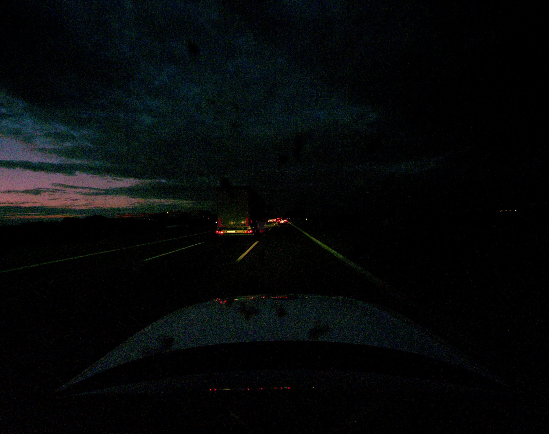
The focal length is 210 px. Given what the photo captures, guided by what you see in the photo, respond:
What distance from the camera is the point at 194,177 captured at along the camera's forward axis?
531 inches

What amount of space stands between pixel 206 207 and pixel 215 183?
68.6 inches

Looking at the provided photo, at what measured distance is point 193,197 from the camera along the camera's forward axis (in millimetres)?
13822

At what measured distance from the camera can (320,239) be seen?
14.2 metres

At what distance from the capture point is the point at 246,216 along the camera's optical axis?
45.6ft

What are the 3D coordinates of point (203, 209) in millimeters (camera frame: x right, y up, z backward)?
(-5087, 437, -13898)

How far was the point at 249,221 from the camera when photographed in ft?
48.0

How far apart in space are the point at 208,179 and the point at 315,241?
8.11m

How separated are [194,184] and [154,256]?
20.3 ft

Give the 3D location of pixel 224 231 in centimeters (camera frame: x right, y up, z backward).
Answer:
(-395, -113, -1505)

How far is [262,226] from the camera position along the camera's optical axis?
24963mm

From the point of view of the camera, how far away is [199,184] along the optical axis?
13.8 m

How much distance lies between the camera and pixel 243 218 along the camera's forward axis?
46.2 feet

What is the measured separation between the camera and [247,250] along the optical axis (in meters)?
9.94

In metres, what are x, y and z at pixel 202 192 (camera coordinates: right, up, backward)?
(-5.08, 1.54, -13.79)
